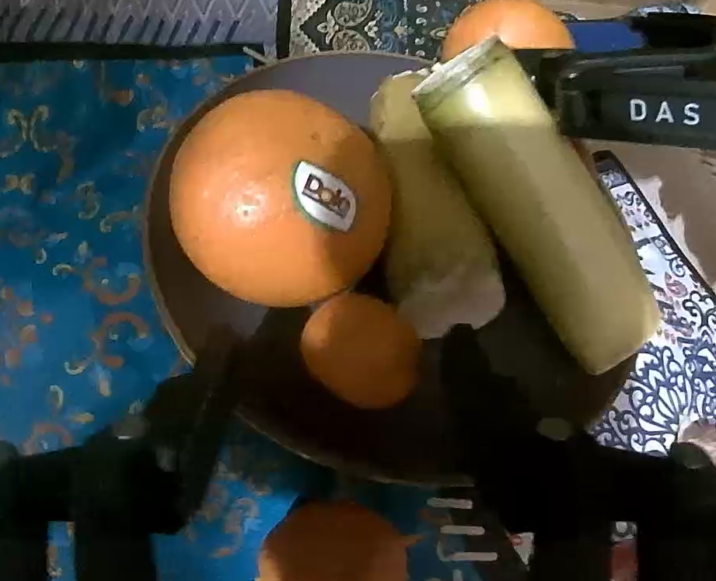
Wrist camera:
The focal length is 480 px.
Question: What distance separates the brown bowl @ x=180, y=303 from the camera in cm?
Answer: Looks like 13.2 centimetres.

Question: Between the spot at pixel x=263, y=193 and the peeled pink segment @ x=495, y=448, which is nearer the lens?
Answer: I can't tell, because I don't see any peeled pink segment.

